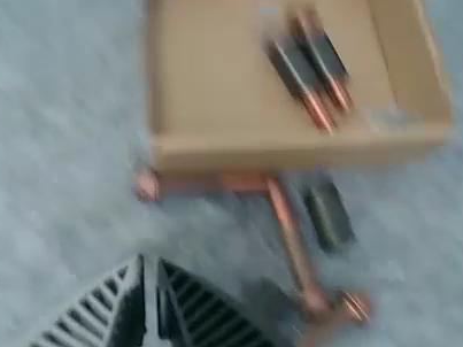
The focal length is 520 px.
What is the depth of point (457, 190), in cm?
28.3
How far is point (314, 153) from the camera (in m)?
0.257
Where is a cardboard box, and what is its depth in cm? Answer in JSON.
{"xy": [223, 112], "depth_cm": 29.8}
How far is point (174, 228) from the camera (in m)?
0.267
